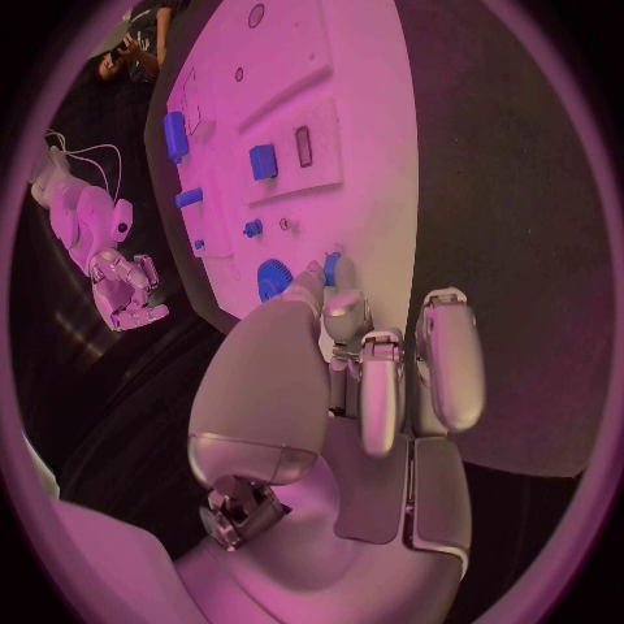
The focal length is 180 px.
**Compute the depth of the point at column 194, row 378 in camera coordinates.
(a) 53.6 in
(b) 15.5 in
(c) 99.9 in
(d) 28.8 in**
d

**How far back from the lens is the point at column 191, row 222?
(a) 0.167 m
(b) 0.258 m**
b

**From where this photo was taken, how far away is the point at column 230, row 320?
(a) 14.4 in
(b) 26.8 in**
a

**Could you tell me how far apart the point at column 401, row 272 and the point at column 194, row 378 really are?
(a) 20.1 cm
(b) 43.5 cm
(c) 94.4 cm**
c

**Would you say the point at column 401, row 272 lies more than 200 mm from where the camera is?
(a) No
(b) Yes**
a

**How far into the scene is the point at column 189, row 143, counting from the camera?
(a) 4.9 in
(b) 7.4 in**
b

